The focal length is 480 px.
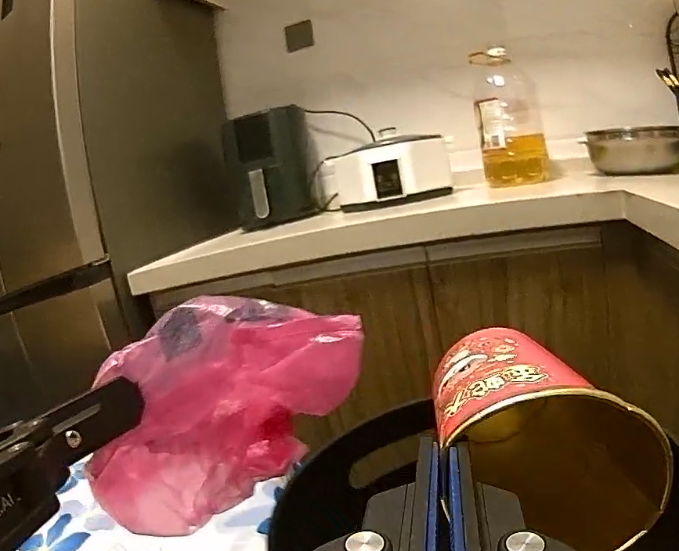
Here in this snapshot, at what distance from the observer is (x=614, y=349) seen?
2.385 ft

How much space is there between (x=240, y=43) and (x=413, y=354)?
44.94 inches

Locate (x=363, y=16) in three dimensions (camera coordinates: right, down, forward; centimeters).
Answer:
(3.4, -76.0, 125.5)

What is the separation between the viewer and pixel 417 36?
122.2 cm

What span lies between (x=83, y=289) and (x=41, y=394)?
1.297ft

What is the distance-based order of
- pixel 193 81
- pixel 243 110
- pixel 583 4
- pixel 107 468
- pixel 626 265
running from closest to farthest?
pixel 107 468 < pixel 626 265 < pixel 583 4 < pixel 193 81 < pixel 243 110

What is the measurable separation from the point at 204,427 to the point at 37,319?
1.049 meters

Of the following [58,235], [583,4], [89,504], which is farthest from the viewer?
[583,4]

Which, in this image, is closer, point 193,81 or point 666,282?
point 666,282

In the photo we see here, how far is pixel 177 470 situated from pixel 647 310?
0.738 metres

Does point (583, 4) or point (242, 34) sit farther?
point (242, 34)

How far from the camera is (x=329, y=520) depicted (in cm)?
27.3

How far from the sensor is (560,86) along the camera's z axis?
1129 mm

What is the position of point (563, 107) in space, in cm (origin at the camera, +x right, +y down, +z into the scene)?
(58.1, -47.7, 114.0)

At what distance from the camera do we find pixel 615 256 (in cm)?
68.8

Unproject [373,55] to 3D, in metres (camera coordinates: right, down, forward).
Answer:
(0.069, -0.636, 1.273)

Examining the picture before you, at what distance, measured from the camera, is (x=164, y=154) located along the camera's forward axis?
114.9cm

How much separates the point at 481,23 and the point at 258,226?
0.813 meters

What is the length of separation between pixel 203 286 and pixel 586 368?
2.479ft

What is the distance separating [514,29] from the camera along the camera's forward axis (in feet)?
3.722

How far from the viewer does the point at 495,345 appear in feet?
0.520

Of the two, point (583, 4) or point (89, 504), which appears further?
point (583, 4)

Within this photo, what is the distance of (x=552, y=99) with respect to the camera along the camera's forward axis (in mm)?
1144
